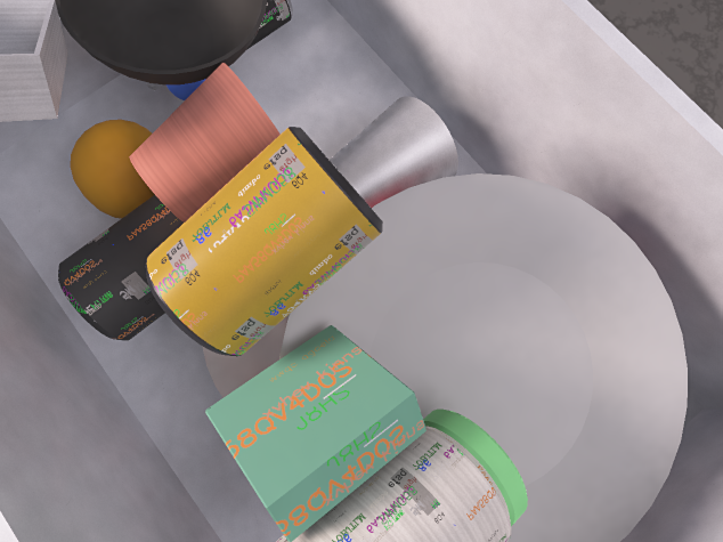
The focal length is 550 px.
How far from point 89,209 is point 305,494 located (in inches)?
14.94

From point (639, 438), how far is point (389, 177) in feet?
0.816

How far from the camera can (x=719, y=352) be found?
1.298 ft

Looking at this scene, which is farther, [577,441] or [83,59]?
[83,59]

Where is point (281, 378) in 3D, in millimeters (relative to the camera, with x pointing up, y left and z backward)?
(-58, 43, -294)

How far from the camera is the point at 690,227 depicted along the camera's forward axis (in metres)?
0.338

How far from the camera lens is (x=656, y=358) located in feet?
1.134

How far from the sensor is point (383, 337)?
34.3 centimetres

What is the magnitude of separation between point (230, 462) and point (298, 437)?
8.84 inches

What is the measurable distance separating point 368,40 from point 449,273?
0.992 feet

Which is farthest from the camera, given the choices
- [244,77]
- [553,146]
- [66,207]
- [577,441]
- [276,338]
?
[244,77]

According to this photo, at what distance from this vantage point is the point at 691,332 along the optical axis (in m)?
0.408

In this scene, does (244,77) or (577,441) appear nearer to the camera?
(577,441)

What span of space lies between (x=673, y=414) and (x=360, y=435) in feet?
0.708

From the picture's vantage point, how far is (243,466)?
254 millimetres

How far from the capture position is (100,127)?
1.445ft

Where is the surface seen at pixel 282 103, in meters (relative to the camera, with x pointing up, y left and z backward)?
(0.162, 0.077, -0.532)

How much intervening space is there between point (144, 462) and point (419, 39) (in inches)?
15.82

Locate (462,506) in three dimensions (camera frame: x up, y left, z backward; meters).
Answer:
(-0.111, -0.048, -0.260)

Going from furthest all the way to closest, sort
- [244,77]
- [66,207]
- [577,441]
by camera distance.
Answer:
[244,77] > [66,207] > [577,441]

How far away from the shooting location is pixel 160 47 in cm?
41.3

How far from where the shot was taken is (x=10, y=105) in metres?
0.290

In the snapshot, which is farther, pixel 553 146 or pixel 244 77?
pixel 244 77
